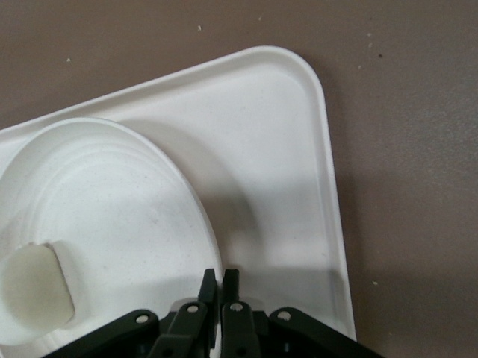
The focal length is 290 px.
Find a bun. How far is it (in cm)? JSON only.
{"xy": [33, 286], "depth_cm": 19.3}
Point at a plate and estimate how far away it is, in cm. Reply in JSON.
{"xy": [113, 209], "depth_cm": 19.2}
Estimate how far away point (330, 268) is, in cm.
14.8
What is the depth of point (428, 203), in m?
0.13
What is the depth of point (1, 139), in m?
0.24
